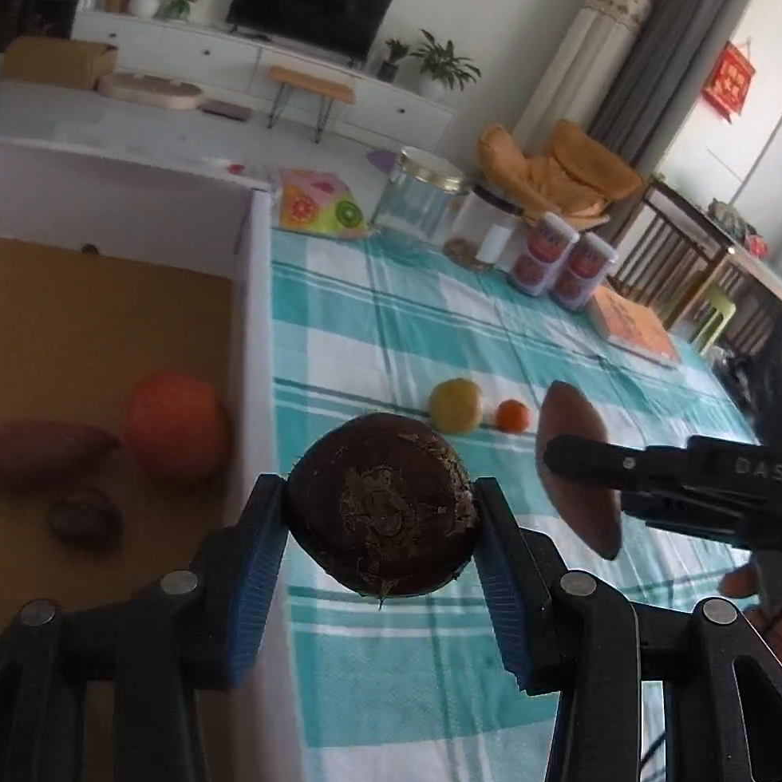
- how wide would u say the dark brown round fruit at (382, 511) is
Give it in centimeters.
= 4.4
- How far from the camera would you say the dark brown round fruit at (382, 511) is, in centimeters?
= 10.2
